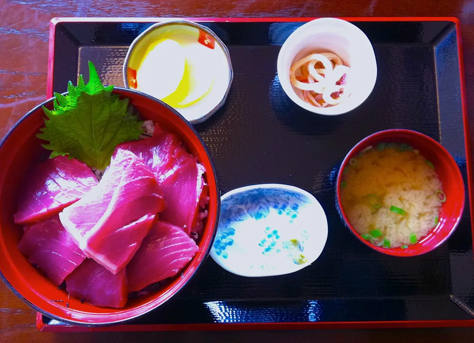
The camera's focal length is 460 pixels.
To fit around the blue floral pattern dish at pixel <269, 230>, the fingers should spread 10.2 cm.
From the image, the width of the pink tuna slice at pixel <115, 212> is estimated at 5.1 cm.
To grasp the small white cup at pixel <338, 45>, the gripper must open about 8.8 cm.
Measured point to point, the shiso leaf at pixel <88, 123> and the red lacquer bowl at pixel <443, 174> are 30.8 cm apart.
The breadth of the red lacquer bowl at pixel <443, 174> is about 10.9 cm.
Width-wise, the shiso leaf at pixel <88, 123> comes in at 7.7 cm.
